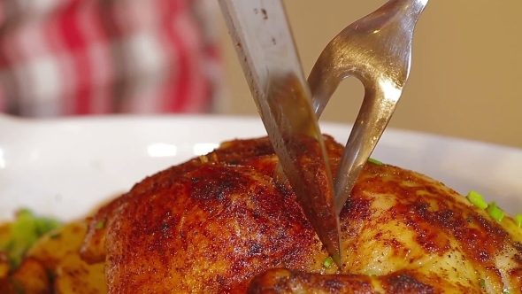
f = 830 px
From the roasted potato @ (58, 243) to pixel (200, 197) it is 13.3 cm.
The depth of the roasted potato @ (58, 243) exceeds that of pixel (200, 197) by 9.9 cm.
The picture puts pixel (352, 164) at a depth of 33.2 cm.
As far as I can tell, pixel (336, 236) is 32.3 cm from the camera.
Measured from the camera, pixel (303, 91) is 29.4 cm away.
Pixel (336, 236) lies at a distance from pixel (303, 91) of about 6.4 cm.
